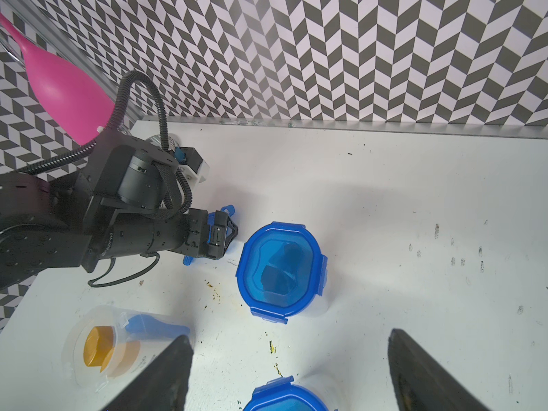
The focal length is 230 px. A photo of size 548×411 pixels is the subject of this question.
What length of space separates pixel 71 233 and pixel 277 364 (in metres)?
0.277

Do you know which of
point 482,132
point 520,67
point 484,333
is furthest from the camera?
point 482,132

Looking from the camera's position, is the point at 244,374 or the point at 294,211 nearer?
the point at 244,374

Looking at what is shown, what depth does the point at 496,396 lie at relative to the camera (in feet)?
0.754

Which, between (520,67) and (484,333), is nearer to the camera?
(484,333)

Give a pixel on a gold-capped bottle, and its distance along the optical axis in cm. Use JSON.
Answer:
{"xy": [98, 346], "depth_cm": 27.4}

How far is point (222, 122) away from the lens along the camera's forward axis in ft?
1.906

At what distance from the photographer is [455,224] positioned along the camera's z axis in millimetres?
318

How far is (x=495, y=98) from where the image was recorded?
0.326 metres

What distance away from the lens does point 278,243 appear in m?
0.229

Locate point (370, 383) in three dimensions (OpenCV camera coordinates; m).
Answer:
(0.115, 0.199, 0.265)

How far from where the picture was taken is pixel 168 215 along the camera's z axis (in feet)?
0.961

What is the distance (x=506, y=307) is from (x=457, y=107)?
27.3 cm

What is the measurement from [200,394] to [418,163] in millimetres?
466

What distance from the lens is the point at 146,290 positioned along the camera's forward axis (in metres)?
0.422

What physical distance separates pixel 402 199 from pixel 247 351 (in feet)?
1.038

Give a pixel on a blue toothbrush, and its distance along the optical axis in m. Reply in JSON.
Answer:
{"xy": [157, 325], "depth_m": 0.310}

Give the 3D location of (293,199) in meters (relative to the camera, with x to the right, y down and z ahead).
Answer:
(0.037, -0.009, 0.415)

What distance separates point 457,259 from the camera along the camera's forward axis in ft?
0.975
